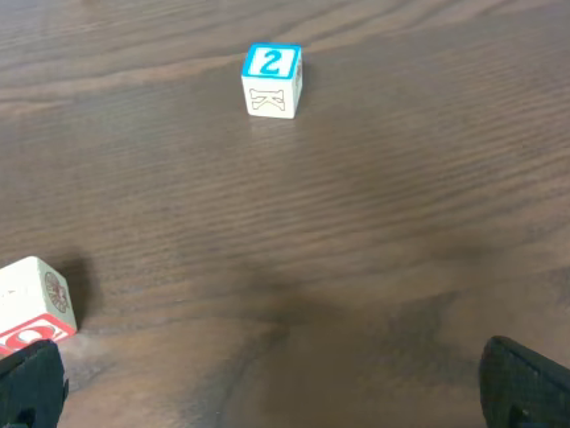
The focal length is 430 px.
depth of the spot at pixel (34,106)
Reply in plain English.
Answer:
Maybe 0.281 m.
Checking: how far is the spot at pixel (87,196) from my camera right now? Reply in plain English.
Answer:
I'd estimate 0.238 m.
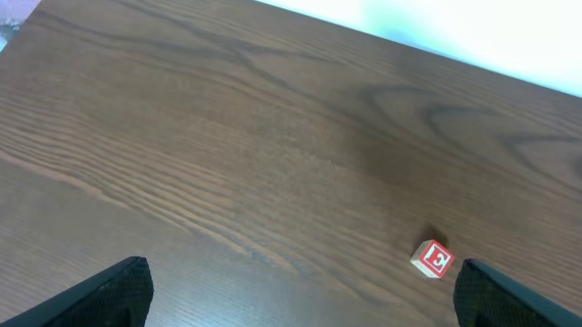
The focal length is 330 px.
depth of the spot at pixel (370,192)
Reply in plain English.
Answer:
Maybe 0.413 m.
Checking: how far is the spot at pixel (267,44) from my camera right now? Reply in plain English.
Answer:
I'd estimate 0.485 m.
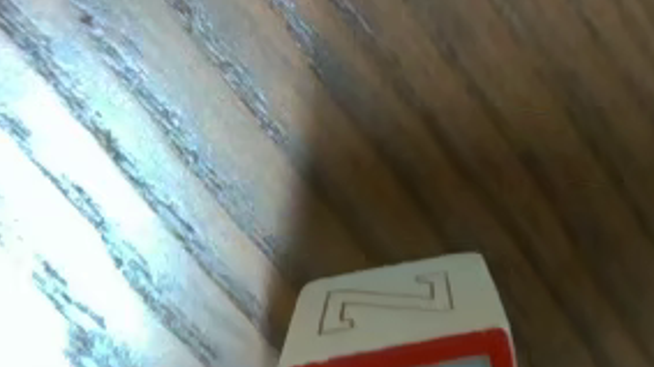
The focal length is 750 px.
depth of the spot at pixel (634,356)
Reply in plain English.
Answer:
Maybe 0.125 m.
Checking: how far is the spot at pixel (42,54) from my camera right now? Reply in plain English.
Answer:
I'd estimate 0.120 m.
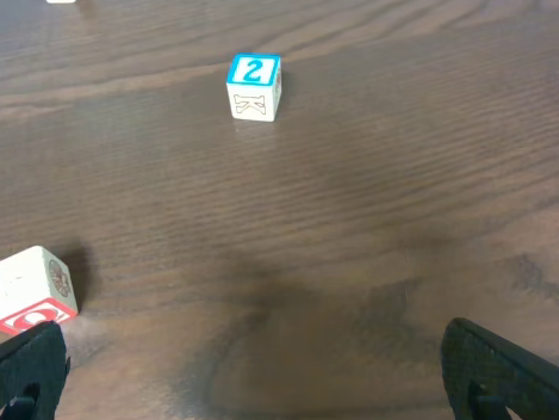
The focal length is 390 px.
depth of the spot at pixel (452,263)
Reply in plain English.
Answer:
Maybe 0.203 m.
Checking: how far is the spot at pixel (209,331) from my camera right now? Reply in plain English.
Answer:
I'd estimate 0.188 m.
